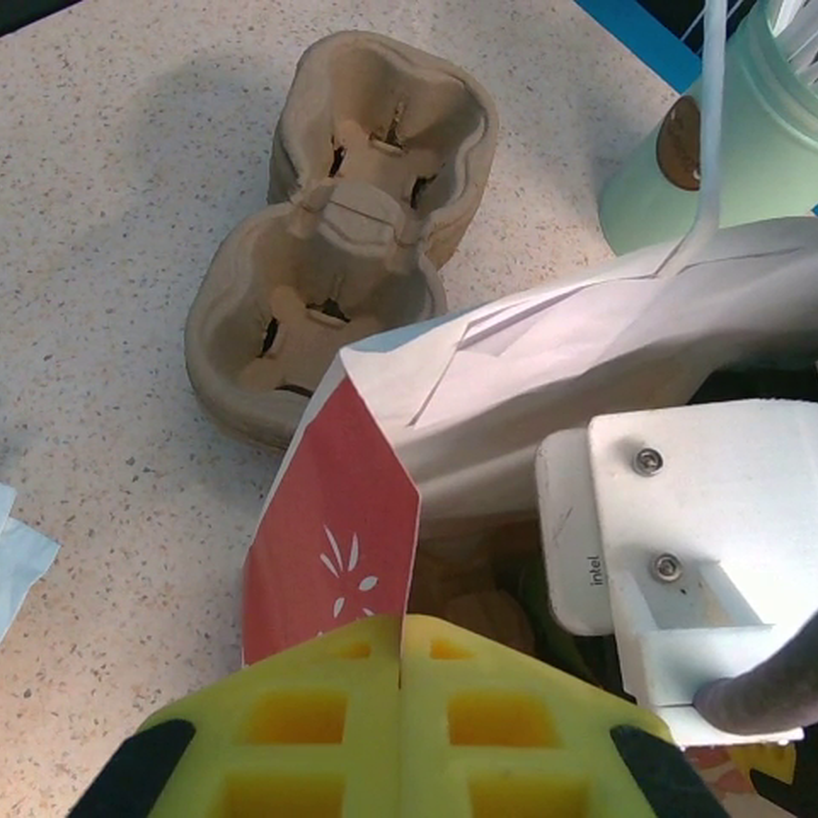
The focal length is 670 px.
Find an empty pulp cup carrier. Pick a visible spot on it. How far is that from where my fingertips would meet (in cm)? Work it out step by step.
Where the fingertips would meet: at (400, 651), depth ≈ 9.3 cm
Empty pulp cup carrier: at (341, 258), depth ≈ 30.0 cm
Forward = object depth - fingertip depth = 30.0 - 9.3 = 20.7 cm
Right of the fingertips ≈ -2.4 cm
Down from the fingertips ≈ -10.2 cm
Distance = √(forward² + right² + down²) = √(20.7² + (-2.4)² + (-10.2)²) = 23.2 cm
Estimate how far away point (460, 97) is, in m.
0.340
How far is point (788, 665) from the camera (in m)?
0.084
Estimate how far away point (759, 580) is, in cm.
11.6
